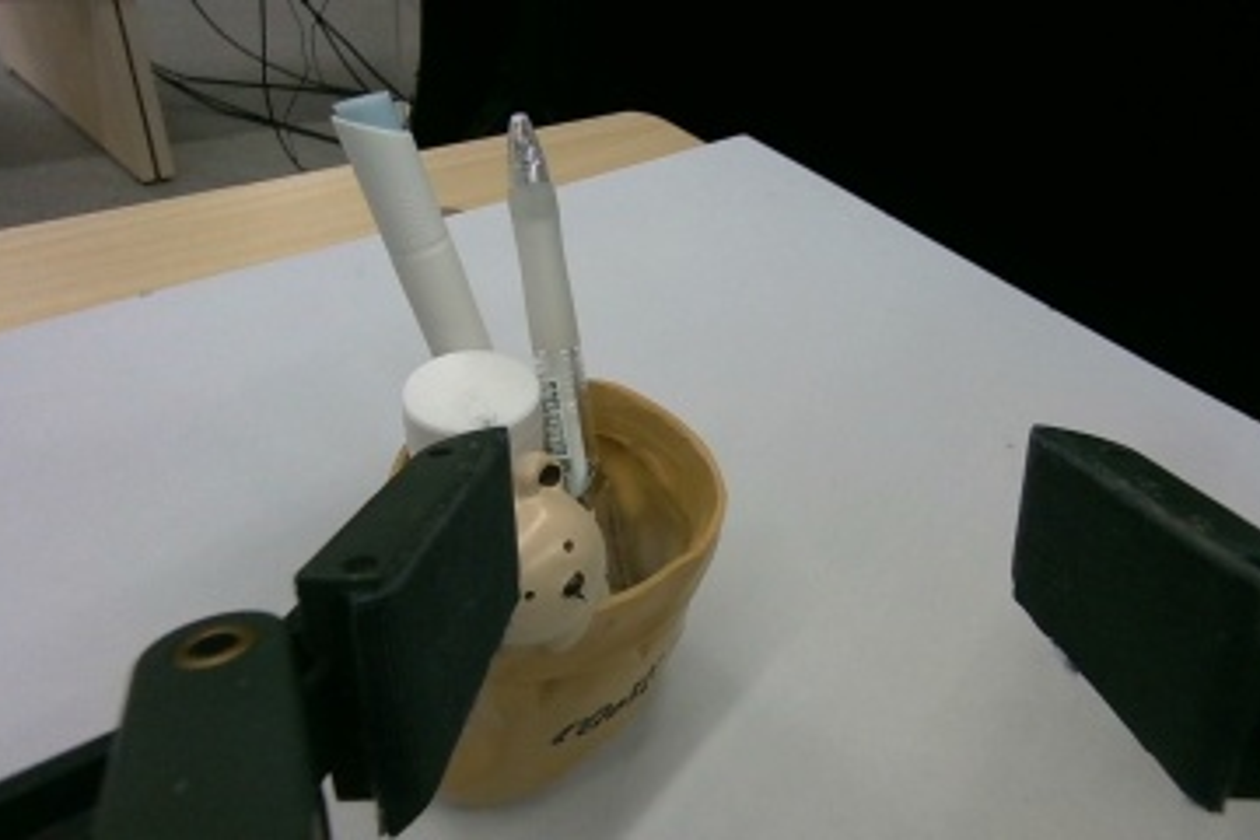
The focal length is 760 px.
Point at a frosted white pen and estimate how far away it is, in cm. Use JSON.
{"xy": [379, 145], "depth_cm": 14.1}
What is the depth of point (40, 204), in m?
1.39
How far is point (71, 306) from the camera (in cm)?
30.4
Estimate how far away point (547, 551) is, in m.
0.13
